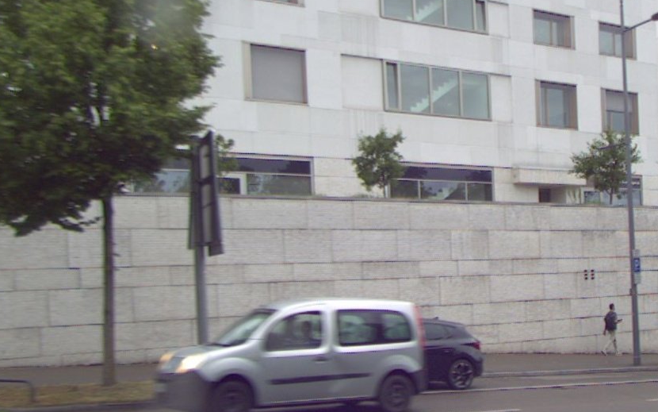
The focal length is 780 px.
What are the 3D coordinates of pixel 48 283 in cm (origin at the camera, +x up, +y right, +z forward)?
(-189, -686, 1990)

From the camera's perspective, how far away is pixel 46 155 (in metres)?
12.7

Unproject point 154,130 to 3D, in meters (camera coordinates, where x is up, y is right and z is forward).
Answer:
(1.11, -2.73, 12.95)

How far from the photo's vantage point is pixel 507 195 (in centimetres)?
3241

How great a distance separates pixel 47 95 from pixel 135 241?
8507 mm

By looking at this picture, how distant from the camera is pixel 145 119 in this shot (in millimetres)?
13198

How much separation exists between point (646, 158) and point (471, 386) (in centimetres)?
2439

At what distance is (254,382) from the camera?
1115 centimetres

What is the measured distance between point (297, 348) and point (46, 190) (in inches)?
192

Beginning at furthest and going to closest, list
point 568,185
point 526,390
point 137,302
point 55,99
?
point 568,185 > point 137,302 > point 526,390 > point 55,99

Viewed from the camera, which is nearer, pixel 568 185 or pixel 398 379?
pixel 398 379

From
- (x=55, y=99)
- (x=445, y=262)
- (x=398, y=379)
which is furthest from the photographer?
(x=445, y=262)

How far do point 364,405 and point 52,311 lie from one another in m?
10.2

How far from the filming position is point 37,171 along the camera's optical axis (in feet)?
45.9

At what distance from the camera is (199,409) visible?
12.3 metres

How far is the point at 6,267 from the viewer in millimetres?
19546

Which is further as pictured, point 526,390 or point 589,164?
point 589,164

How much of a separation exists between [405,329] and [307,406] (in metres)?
2.00

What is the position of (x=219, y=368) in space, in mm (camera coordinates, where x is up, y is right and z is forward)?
(-2218, -1536, 11055)

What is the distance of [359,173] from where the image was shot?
25035 millimetres

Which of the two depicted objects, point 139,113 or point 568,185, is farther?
point 568,185

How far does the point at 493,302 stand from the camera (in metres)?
25.7

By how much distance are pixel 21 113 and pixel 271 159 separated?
48.0 ft
